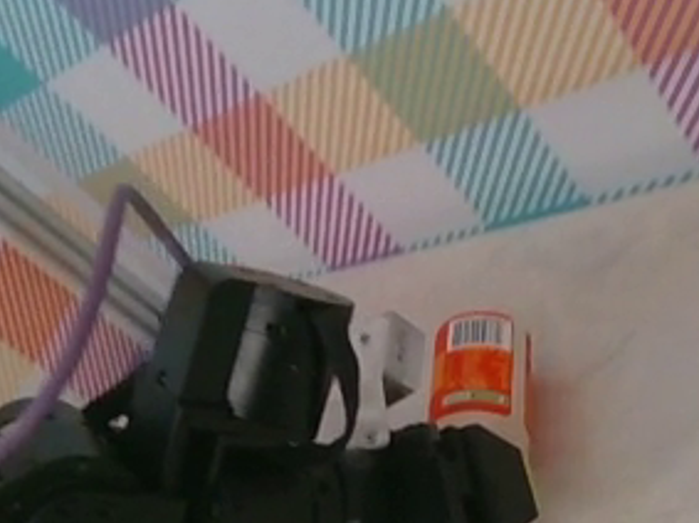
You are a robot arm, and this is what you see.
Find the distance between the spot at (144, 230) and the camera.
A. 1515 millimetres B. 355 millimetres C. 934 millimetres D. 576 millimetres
C. 934 millimetres
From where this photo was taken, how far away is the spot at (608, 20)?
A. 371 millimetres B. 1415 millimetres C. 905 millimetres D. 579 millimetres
D. 579 millimetres
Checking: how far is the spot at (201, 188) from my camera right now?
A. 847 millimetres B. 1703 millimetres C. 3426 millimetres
A. 847 millimetres
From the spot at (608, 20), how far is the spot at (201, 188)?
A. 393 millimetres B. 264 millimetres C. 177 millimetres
A. 393 millimetres
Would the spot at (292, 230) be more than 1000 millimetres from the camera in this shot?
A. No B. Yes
A. No
